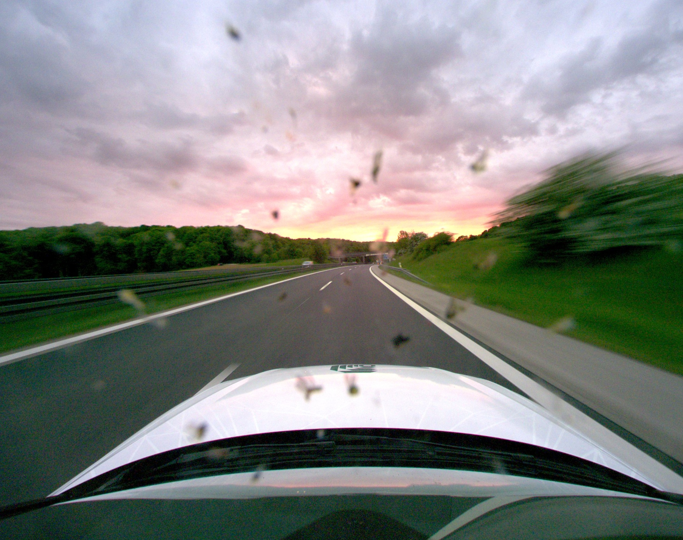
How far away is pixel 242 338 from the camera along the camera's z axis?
574cm

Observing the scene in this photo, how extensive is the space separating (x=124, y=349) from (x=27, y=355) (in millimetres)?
1423

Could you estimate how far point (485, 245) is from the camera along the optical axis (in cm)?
2529

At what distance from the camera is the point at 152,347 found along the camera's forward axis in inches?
206

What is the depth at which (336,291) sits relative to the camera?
14.1m

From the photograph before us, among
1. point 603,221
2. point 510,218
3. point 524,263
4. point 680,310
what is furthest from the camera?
point 524,263

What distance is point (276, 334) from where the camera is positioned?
589cm

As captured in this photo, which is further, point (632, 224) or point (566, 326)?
point (632, 224)

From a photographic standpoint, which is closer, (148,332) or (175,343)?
(175,343)

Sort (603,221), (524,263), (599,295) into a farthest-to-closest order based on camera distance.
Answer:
(524,263), (603,221), (599,295)

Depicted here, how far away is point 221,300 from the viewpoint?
37.2ft

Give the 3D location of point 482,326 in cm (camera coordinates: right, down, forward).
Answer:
(323, 127, 629)

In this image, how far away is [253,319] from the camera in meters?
7.52

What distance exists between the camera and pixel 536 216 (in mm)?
12902

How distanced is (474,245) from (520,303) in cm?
2296

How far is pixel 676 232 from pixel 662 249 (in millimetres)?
1443

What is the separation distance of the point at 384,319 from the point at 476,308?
3315mm

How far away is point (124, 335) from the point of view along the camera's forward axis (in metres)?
6.14

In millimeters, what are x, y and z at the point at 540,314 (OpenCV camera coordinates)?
(4824, 1063, 6605)

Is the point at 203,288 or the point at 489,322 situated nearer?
the point at 489,322

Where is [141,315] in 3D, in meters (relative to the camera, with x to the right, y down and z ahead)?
(-5.71, 1.29, 8.12)

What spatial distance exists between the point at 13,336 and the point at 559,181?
1799 cm

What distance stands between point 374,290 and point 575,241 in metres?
9.26
